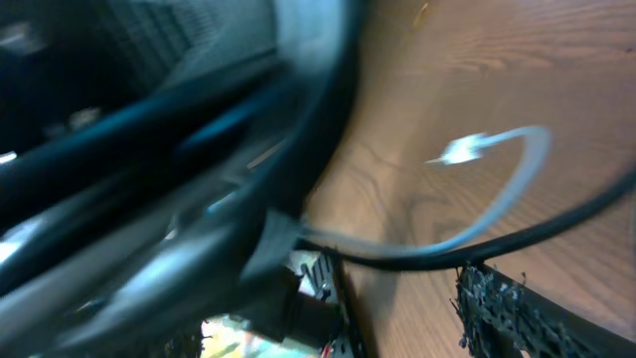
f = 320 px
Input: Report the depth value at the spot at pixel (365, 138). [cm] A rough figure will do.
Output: Estimated at 79 centimeters.
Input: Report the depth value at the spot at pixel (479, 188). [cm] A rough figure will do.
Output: Estimated at 35 centimeters.
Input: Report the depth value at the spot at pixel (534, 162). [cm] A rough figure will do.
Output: Estimated at 30 centimeters.
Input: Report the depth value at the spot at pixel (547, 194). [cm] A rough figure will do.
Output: Estimated at 27 centimeters.
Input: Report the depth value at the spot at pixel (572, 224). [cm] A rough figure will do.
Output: Estimated at 24 centimeters.
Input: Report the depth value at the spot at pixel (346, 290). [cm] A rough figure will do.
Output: Estimated at 51 centimeters.
